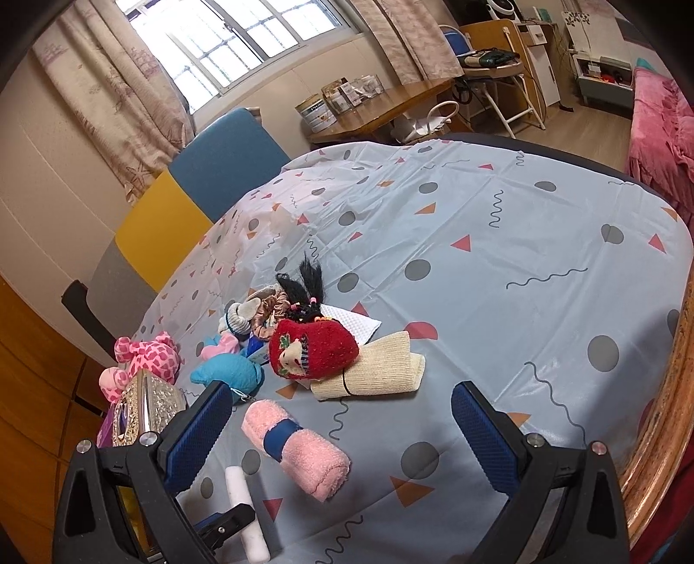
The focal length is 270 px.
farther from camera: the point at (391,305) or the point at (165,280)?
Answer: the point at (165,280)
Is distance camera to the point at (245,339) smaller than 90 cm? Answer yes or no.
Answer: yes
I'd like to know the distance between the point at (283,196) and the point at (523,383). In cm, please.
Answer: 56.9 cm
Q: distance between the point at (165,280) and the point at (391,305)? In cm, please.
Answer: 97.7 cm
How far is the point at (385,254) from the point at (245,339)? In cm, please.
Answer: 23.9 cm
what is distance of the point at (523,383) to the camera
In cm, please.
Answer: 15.7 cm
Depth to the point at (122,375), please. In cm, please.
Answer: 32.7 cm
